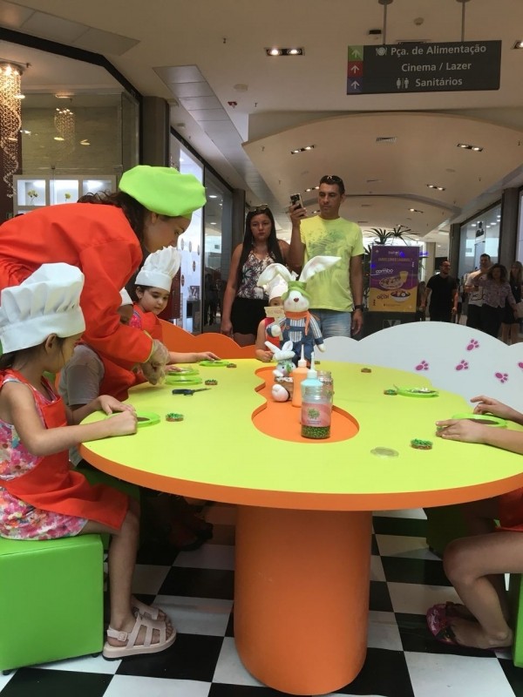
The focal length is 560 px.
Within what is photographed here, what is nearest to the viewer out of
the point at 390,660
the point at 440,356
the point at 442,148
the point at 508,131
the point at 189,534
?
the point at 390,660

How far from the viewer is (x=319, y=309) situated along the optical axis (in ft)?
11.2

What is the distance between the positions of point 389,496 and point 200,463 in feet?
1.34

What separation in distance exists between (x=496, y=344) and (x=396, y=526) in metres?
1.25

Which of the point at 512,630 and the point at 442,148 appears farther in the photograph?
the point at 442,148

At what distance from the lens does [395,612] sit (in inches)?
76.0

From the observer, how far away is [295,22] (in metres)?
4.50

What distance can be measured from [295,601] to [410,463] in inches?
19.1

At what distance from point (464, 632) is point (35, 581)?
1.28 meters

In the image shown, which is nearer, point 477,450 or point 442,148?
point 477,450

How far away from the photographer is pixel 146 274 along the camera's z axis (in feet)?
8.48

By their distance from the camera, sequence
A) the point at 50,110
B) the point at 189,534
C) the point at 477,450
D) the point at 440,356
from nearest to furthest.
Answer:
the point at 477,450 → the point at 189,534 → the point at 440,356 → the point at 50,110

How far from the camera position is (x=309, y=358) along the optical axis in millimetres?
2191

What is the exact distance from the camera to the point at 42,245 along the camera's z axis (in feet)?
5.67

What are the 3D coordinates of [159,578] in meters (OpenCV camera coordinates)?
(-0.39, 0.88, 2.13)

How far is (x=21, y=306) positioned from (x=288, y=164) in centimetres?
755

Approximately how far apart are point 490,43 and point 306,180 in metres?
6.03

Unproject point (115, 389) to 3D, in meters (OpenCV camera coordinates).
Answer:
(-0.59, 0.17, 2.26)

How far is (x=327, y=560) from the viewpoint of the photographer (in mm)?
1387

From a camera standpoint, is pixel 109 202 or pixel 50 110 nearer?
pixel 109 202

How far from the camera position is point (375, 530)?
105 inches

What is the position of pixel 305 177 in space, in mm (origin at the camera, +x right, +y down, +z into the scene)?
(745, -2898, 9422)

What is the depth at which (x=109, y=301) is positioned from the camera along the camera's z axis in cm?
169
